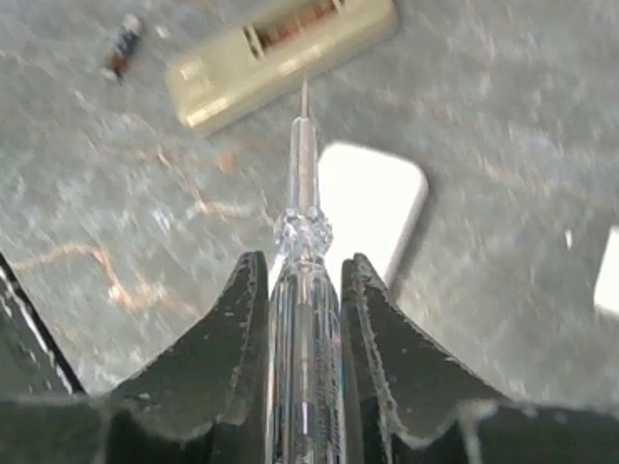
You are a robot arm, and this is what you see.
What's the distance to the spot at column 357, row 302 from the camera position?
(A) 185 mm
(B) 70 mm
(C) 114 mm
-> (C)
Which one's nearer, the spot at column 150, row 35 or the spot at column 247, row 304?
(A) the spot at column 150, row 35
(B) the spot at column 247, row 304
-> (B)
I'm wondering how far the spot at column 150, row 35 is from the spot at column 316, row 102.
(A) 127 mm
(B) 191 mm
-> (A)
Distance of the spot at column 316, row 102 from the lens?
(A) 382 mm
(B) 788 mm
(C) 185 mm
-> (A)
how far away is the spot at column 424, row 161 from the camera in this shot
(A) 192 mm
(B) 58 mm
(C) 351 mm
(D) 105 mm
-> (C)
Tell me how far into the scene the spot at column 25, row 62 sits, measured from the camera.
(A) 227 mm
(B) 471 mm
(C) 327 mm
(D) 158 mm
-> (B)
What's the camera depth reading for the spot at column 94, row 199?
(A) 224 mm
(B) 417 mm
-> (B)
